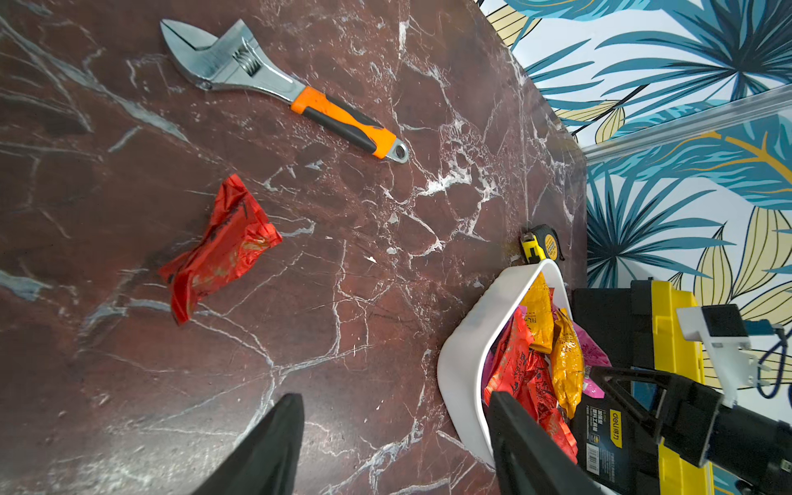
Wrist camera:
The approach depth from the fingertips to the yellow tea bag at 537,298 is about 22.5 cm.
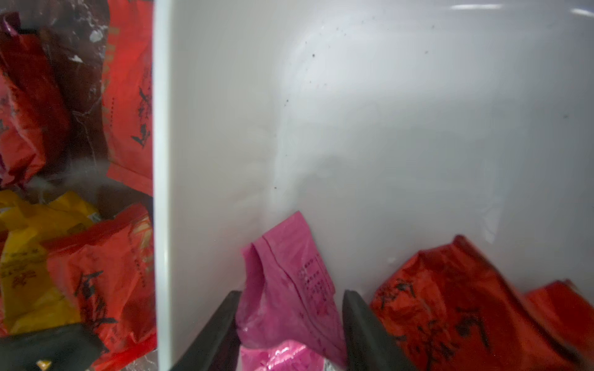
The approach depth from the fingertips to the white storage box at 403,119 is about 3.6 cm.
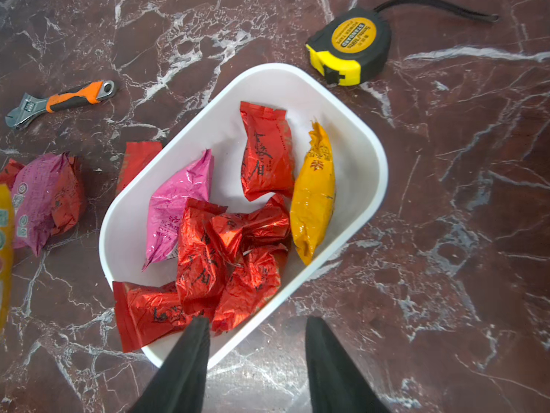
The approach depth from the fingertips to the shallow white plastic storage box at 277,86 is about 19.5 cm.
